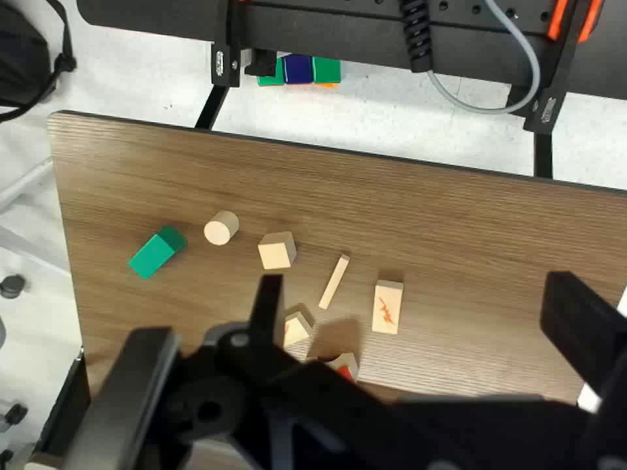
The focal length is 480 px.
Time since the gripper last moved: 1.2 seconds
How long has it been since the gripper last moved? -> 1.2 seconds
From the camera, how far is the black bench @ (x=334, y=32)? Say it as you would aloud. -> forty-three centimetres
What distance is there between the black bench @ (x=334, y=32) and the surface at (x=229, y=289)? Say it as you would aloud. -> thirty-one centimetres
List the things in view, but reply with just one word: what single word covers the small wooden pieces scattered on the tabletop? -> Blocks
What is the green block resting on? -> The green block is on the brown wood-grain tabletop.
Does the surface at (x=208, y=51) lie beyond 180 centimetres of the camera? Yes or no? -> no
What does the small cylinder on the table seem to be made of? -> Light-coloured wood
